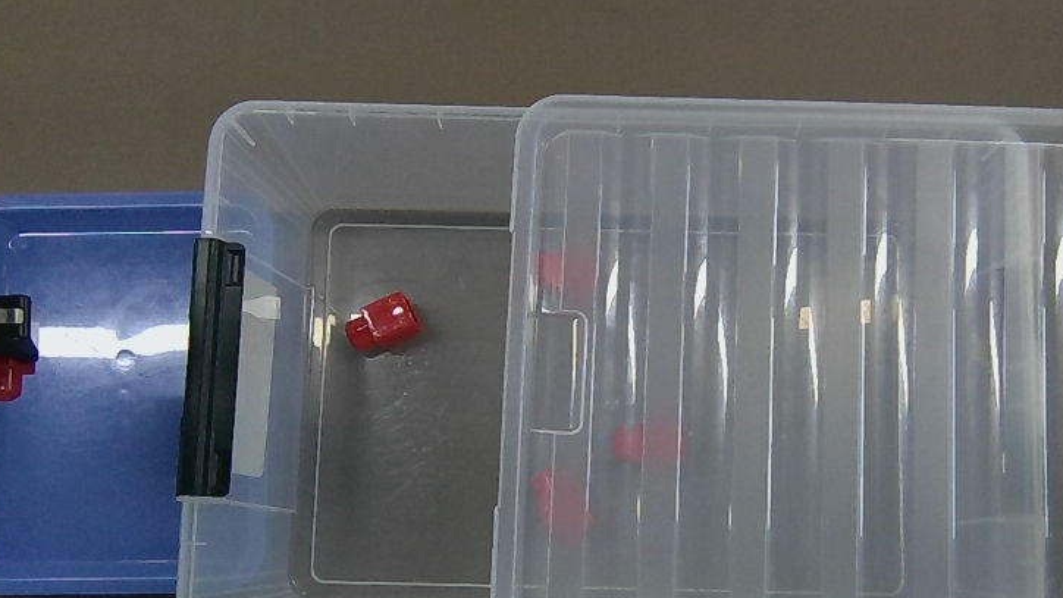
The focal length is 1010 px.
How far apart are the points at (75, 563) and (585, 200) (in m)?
0.522
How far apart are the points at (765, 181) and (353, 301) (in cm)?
37.5
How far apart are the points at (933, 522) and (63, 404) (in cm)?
70.2
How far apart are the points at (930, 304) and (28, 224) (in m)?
0.736
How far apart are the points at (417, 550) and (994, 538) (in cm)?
45.1
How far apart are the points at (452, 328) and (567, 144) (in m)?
0.223
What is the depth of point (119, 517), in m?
0.841
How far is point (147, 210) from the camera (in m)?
0.848
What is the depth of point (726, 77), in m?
0.890
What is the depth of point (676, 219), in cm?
69.6
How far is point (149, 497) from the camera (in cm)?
84.0
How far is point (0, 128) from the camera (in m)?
0.887
